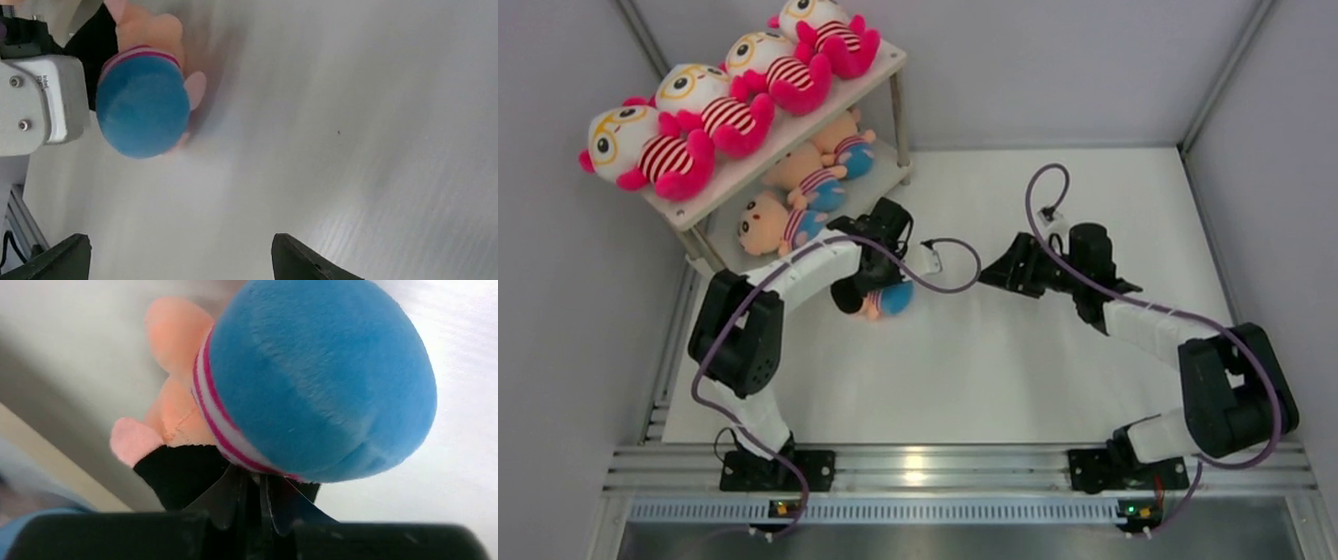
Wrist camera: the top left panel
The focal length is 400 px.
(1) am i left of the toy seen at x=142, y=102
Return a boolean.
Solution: False
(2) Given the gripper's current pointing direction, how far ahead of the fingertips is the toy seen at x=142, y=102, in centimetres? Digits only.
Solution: 14
